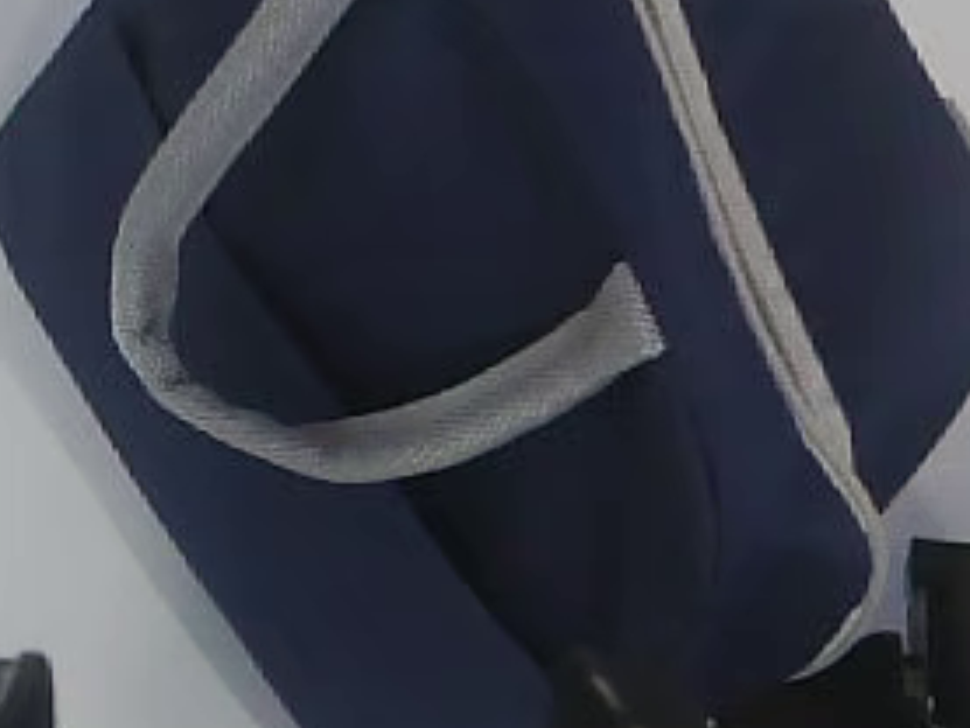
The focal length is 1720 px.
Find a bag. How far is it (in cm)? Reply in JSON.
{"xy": [502, 250], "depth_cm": 36.7}
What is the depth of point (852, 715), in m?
0.44
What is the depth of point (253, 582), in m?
0.47
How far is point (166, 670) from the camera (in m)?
0.50
